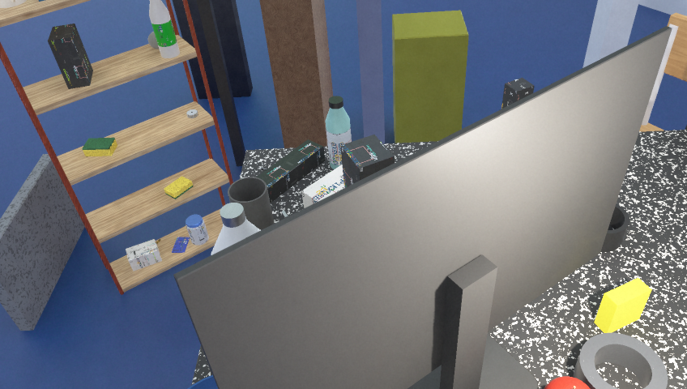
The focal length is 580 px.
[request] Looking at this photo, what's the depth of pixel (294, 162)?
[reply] The depth of pixel (294, 162) is 4.1 feet.
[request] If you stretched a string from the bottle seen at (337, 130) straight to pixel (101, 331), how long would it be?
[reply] The vector from the bottle seen at (337, 130) to pixel (101, 331) has a length of 4.5 feet.
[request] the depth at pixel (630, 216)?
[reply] From the lens, pixel (630, 216) is about 3.7 feet away.
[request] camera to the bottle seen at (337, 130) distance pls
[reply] Relative to the camera, the bottle seen at (337, 130) sits at a depth of 4.0 feet.
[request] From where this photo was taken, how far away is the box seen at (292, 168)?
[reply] From where the picture was taken, the box seen at (292, 168) is about 4.1 feet away.
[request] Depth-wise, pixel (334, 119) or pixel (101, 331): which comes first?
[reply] Of the two, pixel (334, 119) and pixel (101, 331), the one nearest the camera is pixel (334, 119).
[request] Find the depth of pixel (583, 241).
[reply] Pixel (583, 241) has a depth from the camera of 2.8 feet.
